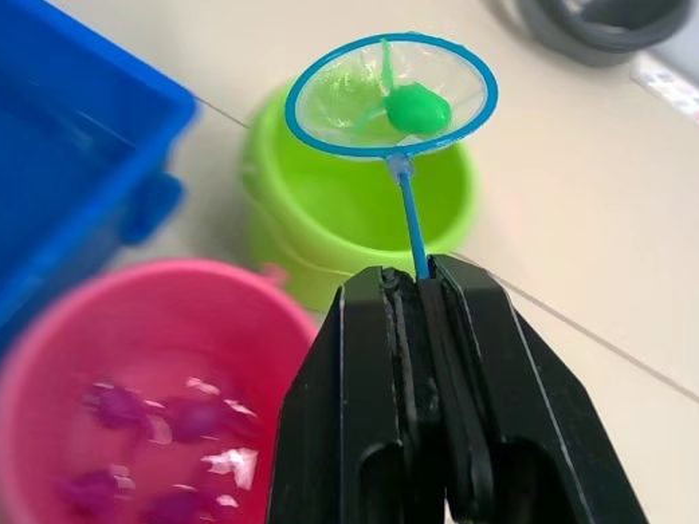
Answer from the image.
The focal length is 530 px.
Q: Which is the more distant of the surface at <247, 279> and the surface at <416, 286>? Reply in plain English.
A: Of the surface at <247, 279> and the surface at <416, 286>, the more remote from the camera is the surface at <247, 279>.
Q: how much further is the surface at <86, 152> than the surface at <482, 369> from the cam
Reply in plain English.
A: From the camera, the surface at <86, 152> is more distant than the surface at <482, 369> by 0.240 meters.
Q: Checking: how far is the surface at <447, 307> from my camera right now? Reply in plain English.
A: Looking through the camera, the surface at <447, 307> is about 0.073 meters away.
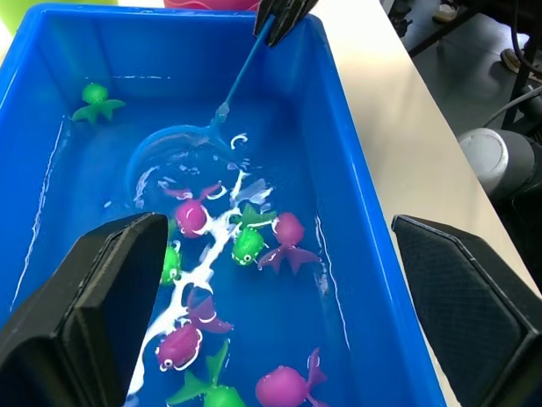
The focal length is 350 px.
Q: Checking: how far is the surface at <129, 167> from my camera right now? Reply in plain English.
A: Looking through the camera, the surface at <129, 167> is about 0.219 meters away.
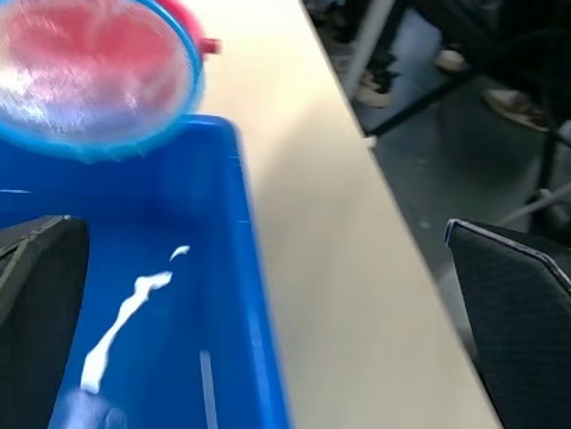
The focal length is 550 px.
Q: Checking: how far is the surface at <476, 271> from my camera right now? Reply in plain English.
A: Looking through the camera, the surface at <476, 271> is about 0.095 meters away.
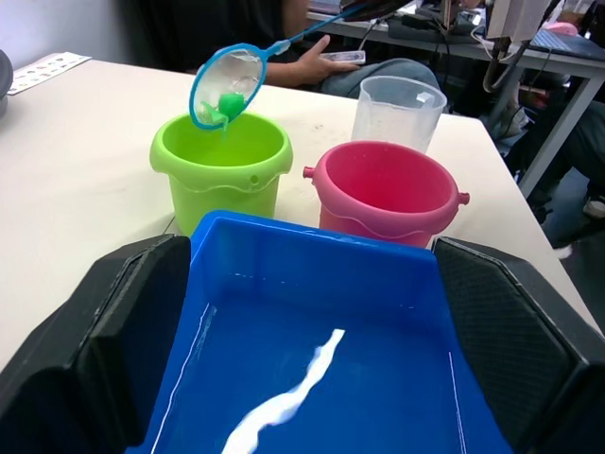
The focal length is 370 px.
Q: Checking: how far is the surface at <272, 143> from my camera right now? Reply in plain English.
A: Looking through the camera, the surface at <272, 143> is about 0.324 meters away.
